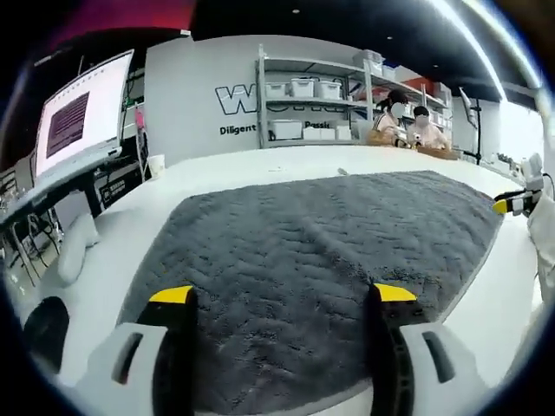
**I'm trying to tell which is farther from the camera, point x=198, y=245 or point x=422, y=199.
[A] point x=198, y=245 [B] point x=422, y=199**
[B]

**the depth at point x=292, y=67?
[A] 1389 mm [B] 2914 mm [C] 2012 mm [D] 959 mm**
[C]

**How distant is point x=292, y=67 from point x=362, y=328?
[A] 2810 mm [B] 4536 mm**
[A]

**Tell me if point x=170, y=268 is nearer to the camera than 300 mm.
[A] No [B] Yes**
[B]

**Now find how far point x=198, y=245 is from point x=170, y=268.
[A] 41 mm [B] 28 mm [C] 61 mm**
[A]

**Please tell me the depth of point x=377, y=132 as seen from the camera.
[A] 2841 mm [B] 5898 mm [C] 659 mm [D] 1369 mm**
[D]

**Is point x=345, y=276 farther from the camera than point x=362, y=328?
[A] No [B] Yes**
[B]

